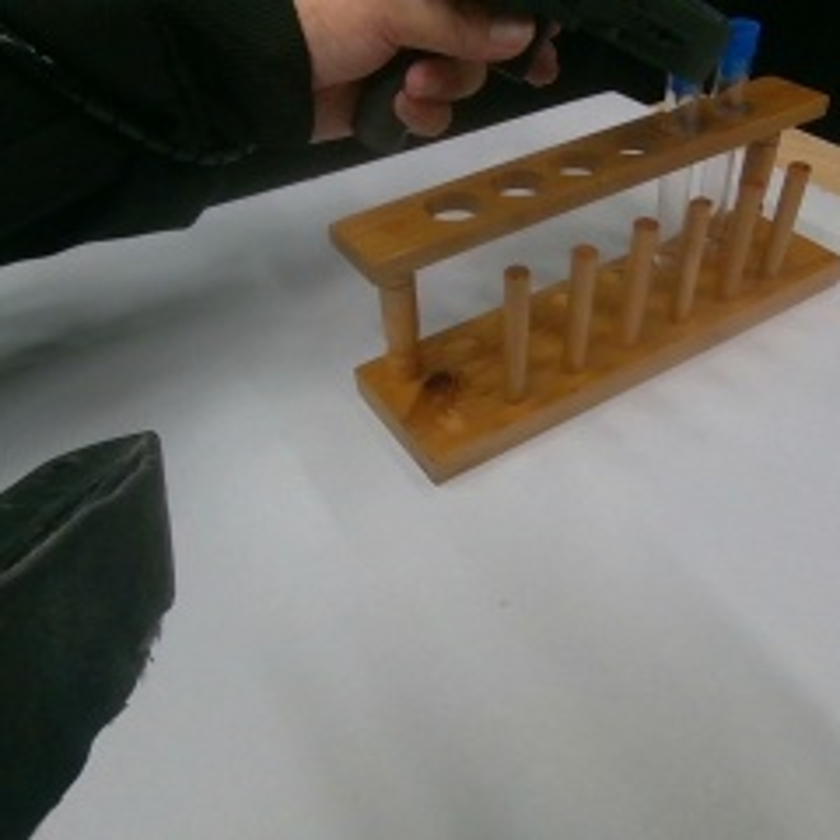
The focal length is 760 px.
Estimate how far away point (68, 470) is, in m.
0.078
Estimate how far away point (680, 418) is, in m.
0.320
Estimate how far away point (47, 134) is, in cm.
27.1
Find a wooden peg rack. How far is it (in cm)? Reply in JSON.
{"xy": [474, 386], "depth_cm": 31.8}
